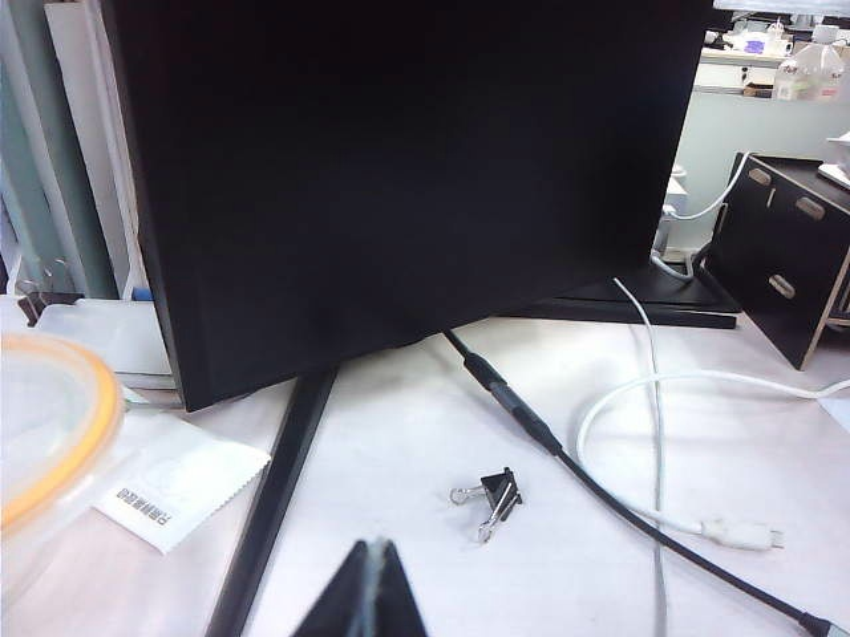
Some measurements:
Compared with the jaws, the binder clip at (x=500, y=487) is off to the right.
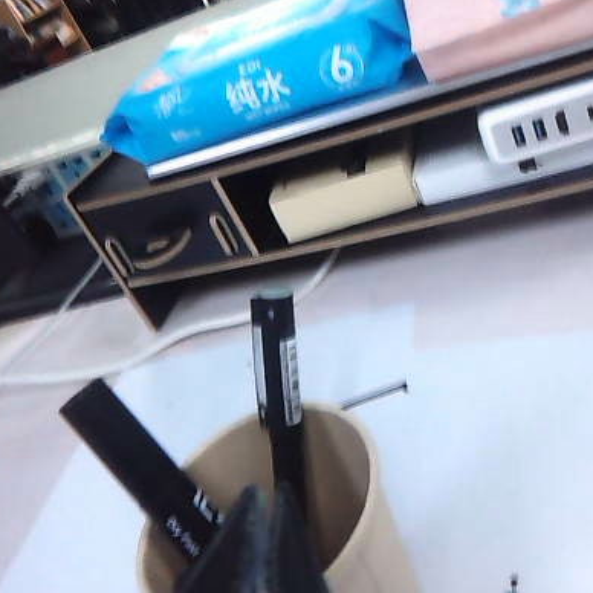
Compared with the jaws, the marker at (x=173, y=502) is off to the left.
